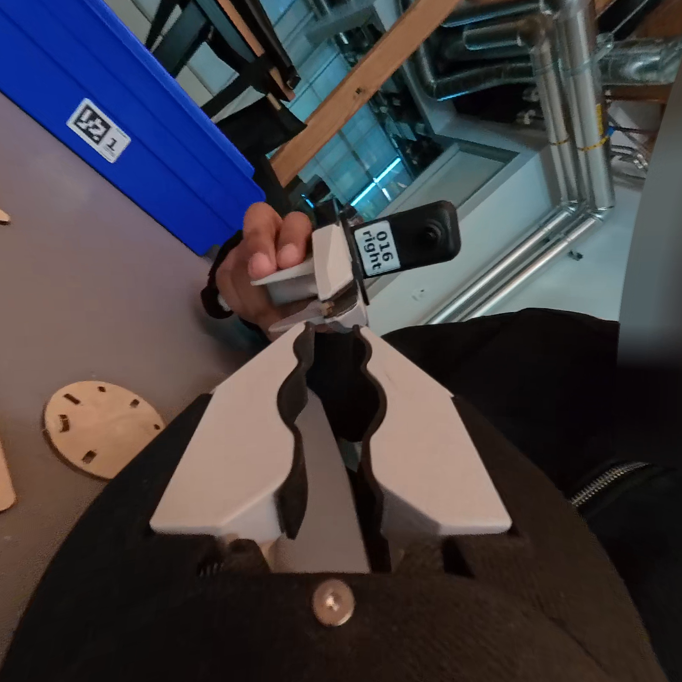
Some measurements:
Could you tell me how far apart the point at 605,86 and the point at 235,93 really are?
distance from the point at 605,86 to the point at 235,93 is roughly 2581 millimetres
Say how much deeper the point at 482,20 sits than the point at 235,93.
The depth of the point at 482,20 exceeds that of the point at 235,93 by 1163 millimetres.
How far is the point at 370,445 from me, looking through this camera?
From where the picture was taken, the point at 370,445 is about 79 millimetres away.
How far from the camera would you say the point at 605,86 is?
As far as I can tell, the point at 605,86 is 2494 millimetres from the camera.
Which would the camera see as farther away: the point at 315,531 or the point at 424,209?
Depth comparison of the point at 315,531 and the point at 424,209: the farther is the point at 424,209.
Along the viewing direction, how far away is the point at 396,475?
In this image, the depth of the point at 396,475 is roughly 72 millimetres.
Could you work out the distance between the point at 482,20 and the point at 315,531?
The direct distance between the point at 482,20 and the point at 315,531 works out to 3379 millimetres.
